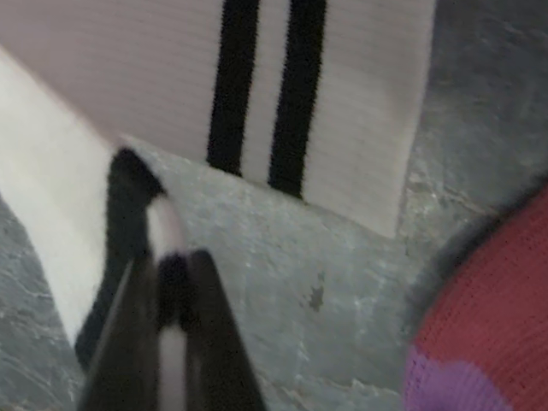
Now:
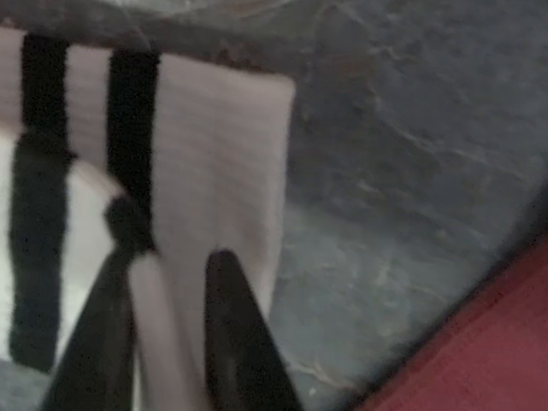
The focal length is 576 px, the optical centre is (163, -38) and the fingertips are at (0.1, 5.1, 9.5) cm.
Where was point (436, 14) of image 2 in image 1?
out of view
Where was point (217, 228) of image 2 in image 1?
[374, 70]
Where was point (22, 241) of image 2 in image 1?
[224, 72]
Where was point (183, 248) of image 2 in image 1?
[343, 88]
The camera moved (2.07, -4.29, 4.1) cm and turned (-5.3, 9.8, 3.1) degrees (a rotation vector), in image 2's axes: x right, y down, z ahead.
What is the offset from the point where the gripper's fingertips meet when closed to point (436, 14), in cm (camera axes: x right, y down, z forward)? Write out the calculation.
Match in image 1: out of view, so can't triangulate
Depth ≈ 10.1 cm
Right of the camera = (x − centre x) × depth ÷ focal length = (436 − 163) × 10.1 ÷ 576 = 4.8 cm
Down from the camera = (y − centre y) × depth ÷ focal length = (14 − (-38)) × 10.1 ÷ 576 = 0.9 cm
From the fingertips = (right, down, depth) − fingertips = (4.8, 0.9, 10.1) − (0.1, 5.1, 9.5) = (4.7, -4.2, 0.6) cm
Is that point where the fingertips would close? no
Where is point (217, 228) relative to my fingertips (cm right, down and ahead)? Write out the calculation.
Match in image 1: (374, 70)
Lens distortion: small
Corrected for the turn = (374, 70) rotated by (5.3, -9.8, -3.1) degrees = (270, 4)
Shift in y = 4 − 228 = -224 px
Pixels from centre = 4 − (-38) = 42 px
Depth = (focal length × move down − pixels from centre × move ahead) ÷ shift = (576 × (-4.29) − 42 × 4.1) ÷ (-224) = (-2471.04 − 172.2) ÷ (-224) = -2643.24 ÷ (-224) = 11.8 cm
Right of the camera ≈ 1.1 cm
Down from the camera ≈ 5.1 cm
From the fingertips = (right, down, depth) − fingertips = (1.1, 5.1, 11.8) − (0.1, 5.1, 9.5) = (1.0, 0.0, 2.3) cm
Is that point where the fingertips would close? no
